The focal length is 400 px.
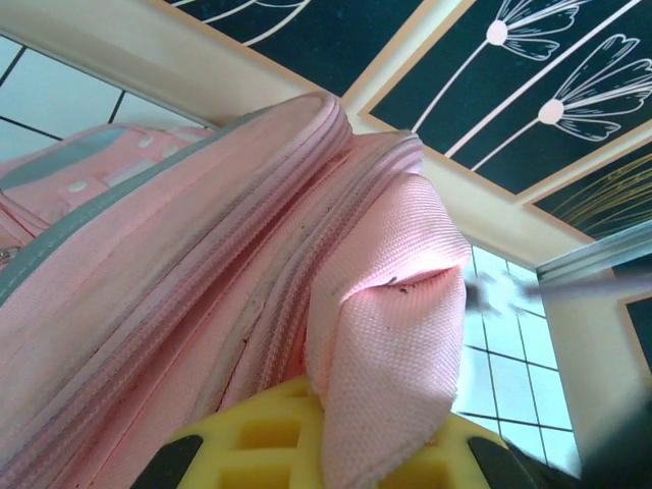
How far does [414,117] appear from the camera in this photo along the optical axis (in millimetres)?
532

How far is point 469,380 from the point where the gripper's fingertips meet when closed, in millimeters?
563

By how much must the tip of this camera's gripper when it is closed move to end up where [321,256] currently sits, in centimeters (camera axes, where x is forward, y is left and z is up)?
(0.3, 0.2, 3.2)

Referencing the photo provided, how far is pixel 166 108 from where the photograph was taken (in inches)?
19.60

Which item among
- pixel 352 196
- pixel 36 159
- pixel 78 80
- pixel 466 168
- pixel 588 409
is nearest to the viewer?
pixel 352 196

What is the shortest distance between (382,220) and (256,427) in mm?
47

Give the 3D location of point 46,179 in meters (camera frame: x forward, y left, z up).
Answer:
(0.367, 0.256, 0.062)

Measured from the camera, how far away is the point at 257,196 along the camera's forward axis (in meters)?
0.11

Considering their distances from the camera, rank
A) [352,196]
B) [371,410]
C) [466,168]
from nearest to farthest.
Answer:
[371,410] < [352,196] < [466,168]

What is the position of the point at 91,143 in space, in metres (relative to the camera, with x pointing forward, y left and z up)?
(0.409, 0.238, 0.106)

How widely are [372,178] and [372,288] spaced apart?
0.03m

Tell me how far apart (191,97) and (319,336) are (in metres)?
0.50

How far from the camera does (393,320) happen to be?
0.07 meters

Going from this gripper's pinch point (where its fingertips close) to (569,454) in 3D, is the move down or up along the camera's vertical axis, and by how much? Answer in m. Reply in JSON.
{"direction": "down", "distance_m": 0.303}

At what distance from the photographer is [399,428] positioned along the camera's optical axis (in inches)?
2.40

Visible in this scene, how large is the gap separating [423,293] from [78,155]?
424 mm

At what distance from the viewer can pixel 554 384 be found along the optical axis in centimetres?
70.0

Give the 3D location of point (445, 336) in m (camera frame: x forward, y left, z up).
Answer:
(0.070, -0.021, -0.016)

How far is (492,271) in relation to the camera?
740mm

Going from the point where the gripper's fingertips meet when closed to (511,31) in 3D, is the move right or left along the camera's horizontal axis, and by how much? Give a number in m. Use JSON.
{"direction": "right", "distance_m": 0.198}

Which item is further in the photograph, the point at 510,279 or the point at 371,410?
the point at 510,279

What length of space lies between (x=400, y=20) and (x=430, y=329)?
0.44 m

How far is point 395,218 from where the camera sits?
8.4cm

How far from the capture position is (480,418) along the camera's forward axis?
1.871 feet

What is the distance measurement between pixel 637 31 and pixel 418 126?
24.6cm

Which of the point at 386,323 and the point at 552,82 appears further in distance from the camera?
the point at 552,82

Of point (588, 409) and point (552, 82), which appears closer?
point (552, 82)
